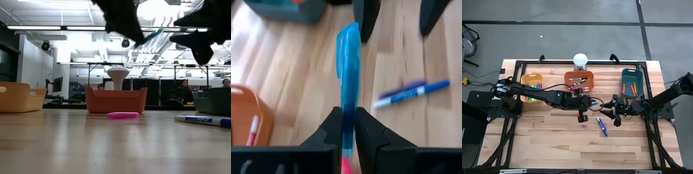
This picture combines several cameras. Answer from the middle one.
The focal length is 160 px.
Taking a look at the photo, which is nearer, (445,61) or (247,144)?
(247,144)

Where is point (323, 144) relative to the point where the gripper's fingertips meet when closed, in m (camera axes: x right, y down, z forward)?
(-0.012, 0.001, -0.052)

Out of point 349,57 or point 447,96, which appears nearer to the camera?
point 349,57

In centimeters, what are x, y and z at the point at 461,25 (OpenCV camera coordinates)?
(23.4, -12.5, 33.3)

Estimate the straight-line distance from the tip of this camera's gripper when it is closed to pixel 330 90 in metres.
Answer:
0.194

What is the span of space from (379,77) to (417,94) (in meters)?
0.073

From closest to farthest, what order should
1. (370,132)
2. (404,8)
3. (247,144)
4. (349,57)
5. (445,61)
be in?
1. (370,132)
2. (349,57)
3. (247,144)
4. (445,61)
5. (404,8)

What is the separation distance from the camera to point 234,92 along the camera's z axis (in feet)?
0.822

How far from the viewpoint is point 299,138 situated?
26.7 cm

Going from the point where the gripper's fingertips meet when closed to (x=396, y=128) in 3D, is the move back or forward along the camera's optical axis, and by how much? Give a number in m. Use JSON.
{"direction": "forward", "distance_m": 0.154}

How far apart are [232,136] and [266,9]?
27.5 centimetres

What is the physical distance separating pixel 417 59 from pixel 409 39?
0.157ft

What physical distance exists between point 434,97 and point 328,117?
0.829ft

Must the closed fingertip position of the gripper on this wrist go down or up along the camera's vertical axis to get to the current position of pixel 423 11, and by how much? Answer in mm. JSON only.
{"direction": "up", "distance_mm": 69}

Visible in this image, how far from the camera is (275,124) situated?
28.1 centimetres

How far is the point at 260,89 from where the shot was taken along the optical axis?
0.312 meters

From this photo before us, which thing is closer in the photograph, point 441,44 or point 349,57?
point 349,57

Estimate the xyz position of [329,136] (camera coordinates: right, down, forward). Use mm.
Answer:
(-7, 21, 65)

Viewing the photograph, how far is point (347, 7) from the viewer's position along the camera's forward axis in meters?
0.383

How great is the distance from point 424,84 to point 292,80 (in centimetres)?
25.3

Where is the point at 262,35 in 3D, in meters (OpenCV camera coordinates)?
(-0.206, -0.126, 0.369)

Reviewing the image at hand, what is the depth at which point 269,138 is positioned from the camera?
0.270m

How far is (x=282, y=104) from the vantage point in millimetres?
295

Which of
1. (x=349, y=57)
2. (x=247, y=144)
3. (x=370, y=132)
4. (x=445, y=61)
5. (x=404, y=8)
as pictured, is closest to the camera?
(x=370, y=132)

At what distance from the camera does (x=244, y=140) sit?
0.267m

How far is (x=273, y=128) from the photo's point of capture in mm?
277

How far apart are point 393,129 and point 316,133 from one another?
0.729 feet
